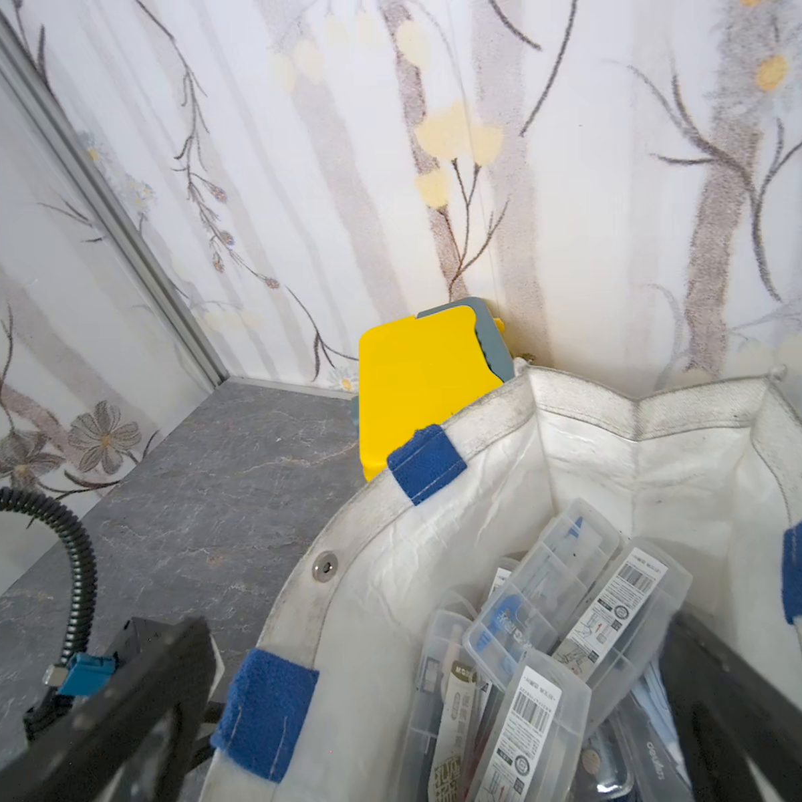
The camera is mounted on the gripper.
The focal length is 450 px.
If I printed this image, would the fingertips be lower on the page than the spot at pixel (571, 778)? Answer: no
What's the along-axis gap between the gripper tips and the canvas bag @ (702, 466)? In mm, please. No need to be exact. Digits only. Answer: 149
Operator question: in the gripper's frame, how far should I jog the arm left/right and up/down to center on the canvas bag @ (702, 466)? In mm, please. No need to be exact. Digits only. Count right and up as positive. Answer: 153, -62
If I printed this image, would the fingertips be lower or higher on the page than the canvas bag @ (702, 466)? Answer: lower
